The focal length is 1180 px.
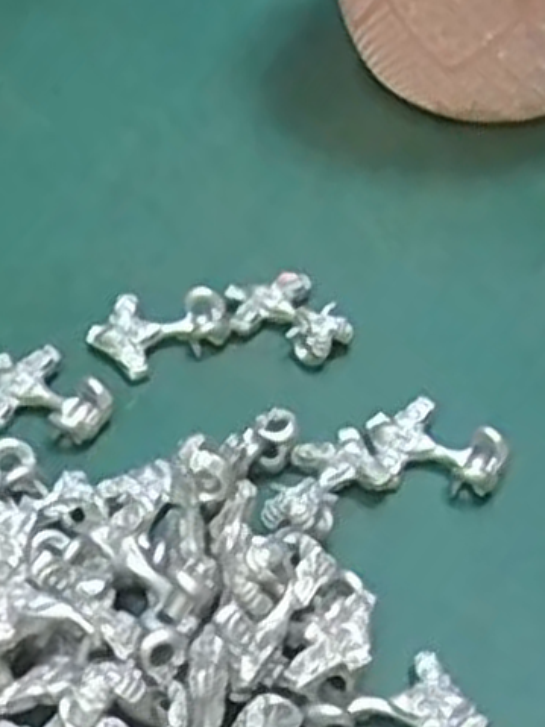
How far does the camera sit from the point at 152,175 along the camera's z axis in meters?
0.441

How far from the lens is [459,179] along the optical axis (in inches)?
16.90

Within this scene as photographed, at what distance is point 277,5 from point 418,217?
13.9 centimetres

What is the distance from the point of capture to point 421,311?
0.382 metres

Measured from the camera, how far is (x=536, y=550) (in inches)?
12.62

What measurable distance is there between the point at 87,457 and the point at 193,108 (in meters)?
0.172

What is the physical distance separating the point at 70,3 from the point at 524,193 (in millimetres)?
222

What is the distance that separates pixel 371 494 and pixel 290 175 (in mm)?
152

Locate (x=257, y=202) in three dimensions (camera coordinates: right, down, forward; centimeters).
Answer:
(-0.5, -5.7, 42.8)

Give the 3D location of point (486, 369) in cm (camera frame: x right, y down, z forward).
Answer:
(6.7, 0.2, 36.7)

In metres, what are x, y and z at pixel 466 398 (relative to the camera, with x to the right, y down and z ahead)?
(0.060, 0.011, 0.358)

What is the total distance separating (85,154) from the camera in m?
0.452

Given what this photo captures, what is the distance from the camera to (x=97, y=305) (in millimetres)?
392

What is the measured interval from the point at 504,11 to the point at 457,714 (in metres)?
0.238

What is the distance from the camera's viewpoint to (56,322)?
1.282 feet

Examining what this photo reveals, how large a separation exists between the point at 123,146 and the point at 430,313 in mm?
144

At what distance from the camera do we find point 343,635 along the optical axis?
11.07 inches

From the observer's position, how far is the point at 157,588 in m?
0.298
